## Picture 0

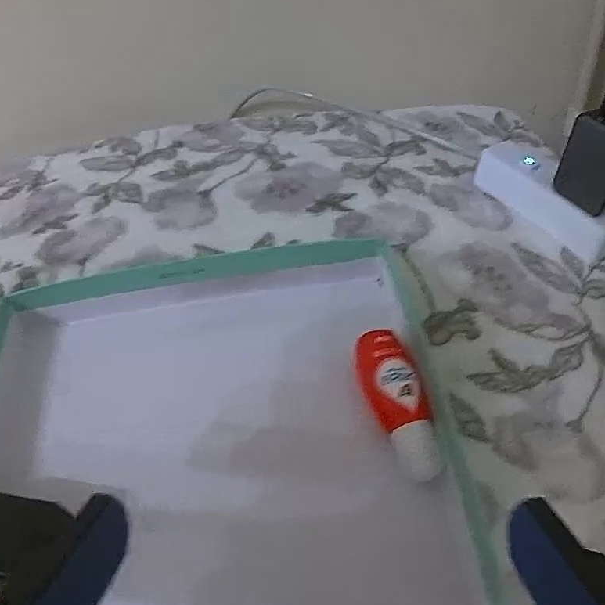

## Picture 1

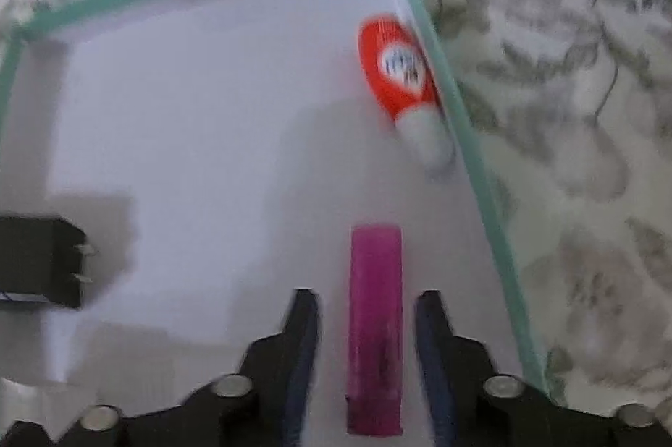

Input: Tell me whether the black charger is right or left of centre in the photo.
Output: left
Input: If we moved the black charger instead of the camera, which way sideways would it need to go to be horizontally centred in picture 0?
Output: left
